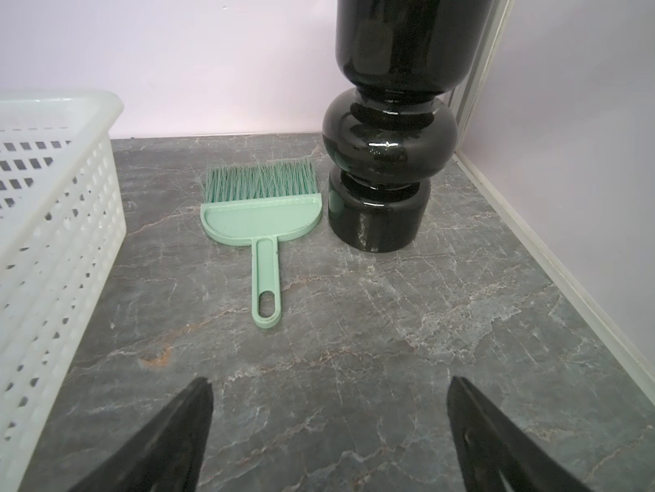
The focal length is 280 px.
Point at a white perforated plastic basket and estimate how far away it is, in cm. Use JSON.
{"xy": [29, 226], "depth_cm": 11.7}
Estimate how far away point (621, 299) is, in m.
0.216
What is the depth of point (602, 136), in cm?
23.6
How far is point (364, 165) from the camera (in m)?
0.196
